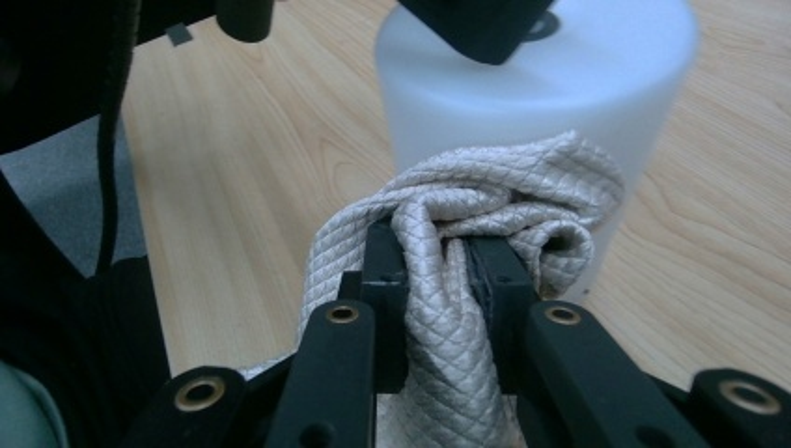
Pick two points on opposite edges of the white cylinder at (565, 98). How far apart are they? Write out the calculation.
Real size ≈ 7.2 cm
Opposite edges: (383, 98), (672, 98)
Size in the image = 672 - 383 = 289 px
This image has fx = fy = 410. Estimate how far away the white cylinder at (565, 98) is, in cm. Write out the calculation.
Distance from the camera = focal length × real size / size in the image = 410 × 7.2 / 289 = 10.2 cm
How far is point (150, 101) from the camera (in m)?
0.35
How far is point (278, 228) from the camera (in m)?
0.24
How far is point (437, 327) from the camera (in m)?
0.07
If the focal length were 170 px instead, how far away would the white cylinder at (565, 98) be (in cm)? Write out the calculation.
Distance from the camera = focal length × real size / size in the image = 170 × 7.2 / 289 = 4.2 cm
